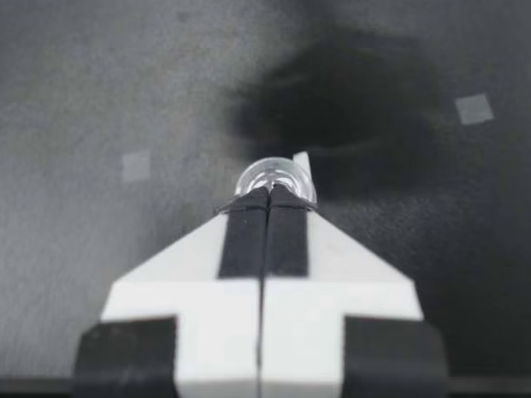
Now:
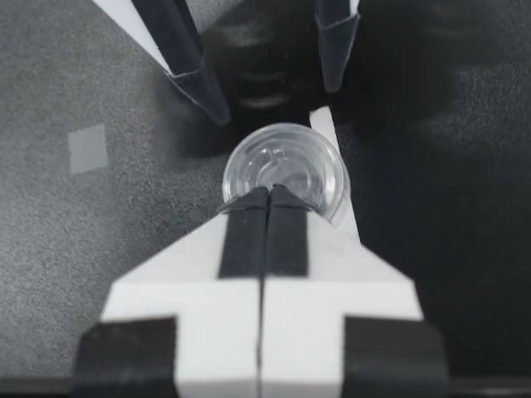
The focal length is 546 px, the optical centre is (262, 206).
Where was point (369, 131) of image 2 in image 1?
[332, 172]
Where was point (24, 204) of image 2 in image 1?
[84, 201]
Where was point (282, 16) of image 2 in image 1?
[281, 91]
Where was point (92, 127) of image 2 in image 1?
[140, 152]
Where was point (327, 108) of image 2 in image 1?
[305, 154]
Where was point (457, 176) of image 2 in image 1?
[386, 206]
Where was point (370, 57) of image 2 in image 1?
[337, 124]
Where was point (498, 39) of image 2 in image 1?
[420, 122]
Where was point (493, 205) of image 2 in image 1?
[408, 227]
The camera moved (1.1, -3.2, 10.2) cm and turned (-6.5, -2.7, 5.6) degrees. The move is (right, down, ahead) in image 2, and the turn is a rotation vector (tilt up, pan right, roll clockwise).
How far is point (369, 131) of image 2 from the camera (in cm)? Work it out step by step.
Same point in image 1: (332, 172)
Lens distortion: small
With the camera's turn undone = (332, 172) rotated by (6.5, 2.7, -5.6) degrees = (353, 101)
Disparity in y = 101 - 131 = -30 px
Pixels from centre = 101 - 206 = -105 px
Depth = (focal length × move down - pixels from centre × move ahead) / disparity = (546 × (-3.2) - (-105) × 10.2) / (-30) = (-1747.2 - (-1071)) / (-30) = -676.2 / (-30) = 22.5 cm
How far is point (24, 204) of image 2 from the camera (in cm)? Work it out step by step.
Same point in image 1: (84, 201)
Lens distortion: small
With the camera's turn undone = (84, 201) rotated by (6.5, 2.7, -5.6) degrees = (108, 155)
Disparity in x = 108 - 24 = 84 px
Pixels from centre = 108 - 262 = -154 px
Depth = (focal length × move right - pixels from centre × move ahead) / disparity = (546 × 1.1 - (-154) × 10.2) / 84 = (600.6 - (-1570.8)) / 84 = 2171.4 / 84 = 25.9 cm
